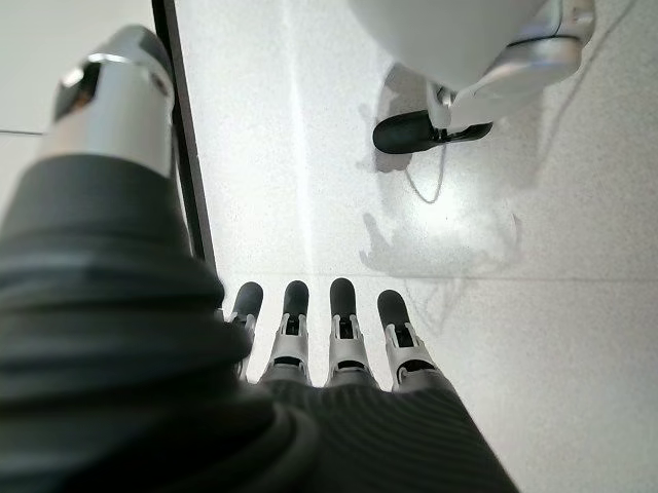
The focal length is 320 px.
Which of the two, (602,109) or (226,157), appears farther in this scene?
(226,157)

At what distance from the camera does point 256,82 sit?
66.2cm

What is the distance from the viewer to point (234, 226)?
73.5 centimetres

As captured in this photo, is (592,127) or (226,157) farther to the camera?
(226,157)

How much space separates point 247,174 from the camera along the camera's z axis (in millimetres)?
703

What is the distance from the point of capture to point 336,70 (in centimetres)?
60.3

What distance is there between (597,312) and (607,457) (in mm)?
274

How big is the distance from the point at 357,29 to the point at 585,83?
37.2 cm

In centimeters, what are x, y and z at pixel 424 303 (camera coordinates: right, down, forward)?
(22.4, 14.7, 62.7)

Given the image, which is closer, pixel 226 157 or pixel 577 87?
pixel 577 87

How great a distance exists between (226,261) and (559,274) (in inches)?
25.54

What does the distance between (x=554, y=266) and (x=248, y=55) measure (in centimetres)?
68.5

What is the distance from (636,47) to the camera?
0.492m

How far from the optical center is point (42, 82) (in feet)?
1.440

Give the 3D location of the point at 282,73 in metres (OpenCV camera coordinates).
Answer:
(-0.051, -0.305, 0.640)

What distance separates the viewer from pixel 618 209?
52.3 centimetres

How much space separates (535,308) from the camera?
0.576 metres

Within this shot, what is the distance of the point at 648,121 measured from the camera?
49.8cm

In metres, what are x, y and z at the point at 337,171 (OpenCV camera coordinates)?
(0.059, -0.113, 0.636)

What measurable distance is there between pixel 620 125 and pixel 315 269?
557 millimetres

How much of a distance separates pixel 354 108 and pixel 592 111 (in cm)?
37.0
